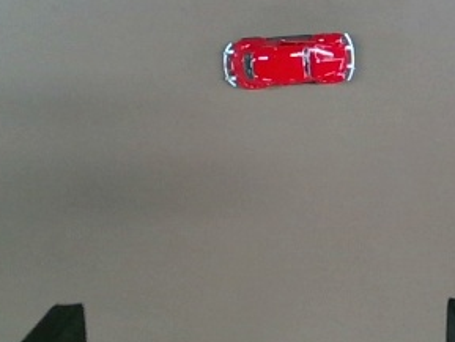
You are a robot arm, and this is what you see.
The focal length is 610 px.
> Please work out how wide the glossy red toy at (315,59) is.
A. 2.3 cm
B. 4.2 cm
B.
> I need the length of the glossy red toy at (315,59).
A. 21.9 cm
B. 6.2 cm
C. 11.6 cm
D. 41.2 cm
C.
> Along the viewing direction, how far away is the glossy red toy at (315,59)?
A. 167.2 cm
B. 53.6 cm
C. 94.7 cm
B.
